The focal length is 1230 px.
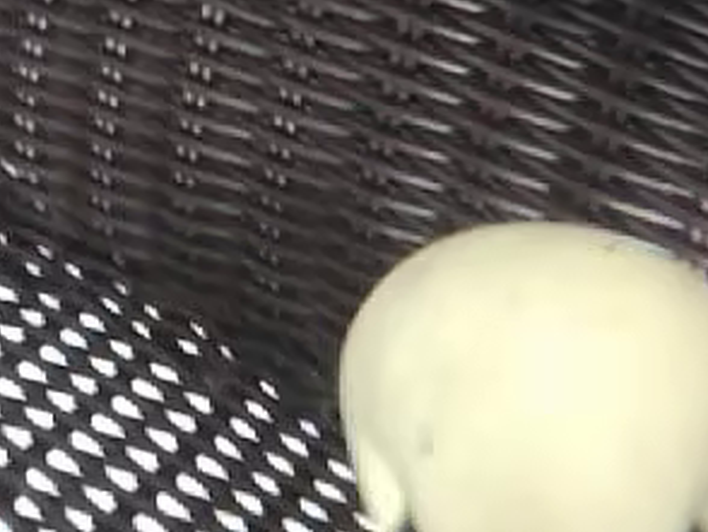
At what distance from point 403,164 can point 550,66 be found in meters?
0.032

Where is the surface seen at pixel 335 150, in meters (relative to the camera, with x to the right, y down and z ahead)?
(-0.003, -0.021, 0.226)

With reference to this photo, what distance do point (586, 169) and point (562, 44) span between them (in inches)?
0.85

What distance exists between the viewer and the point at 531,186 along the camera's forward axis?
0.212 m

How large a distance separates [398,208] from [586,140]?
0.121 feet

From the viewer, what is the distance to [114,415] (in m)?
0.238

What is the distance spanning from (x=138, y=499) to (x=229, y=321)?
37mm

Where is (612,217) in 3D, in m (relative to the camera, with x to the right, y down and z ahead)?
(0.044, -0.008, 0.207)

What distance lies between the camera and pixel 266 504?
0.227 m

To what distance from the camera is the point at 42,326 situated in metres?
0.250

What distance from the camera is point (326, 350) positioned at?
0.764 feet

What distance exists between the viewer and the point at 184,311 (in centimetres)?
24.4

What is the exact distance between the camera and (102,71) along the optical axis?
0.242m

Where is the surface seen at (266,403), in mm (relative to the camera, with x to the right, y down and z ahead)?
(-16, 26, 237)

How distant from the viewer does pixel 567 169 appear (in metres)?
0.209

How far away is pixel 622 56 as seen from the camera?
0.202 m

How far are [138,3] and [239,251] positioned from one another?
4.9cm

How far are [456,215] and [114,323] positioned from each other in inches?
2.88
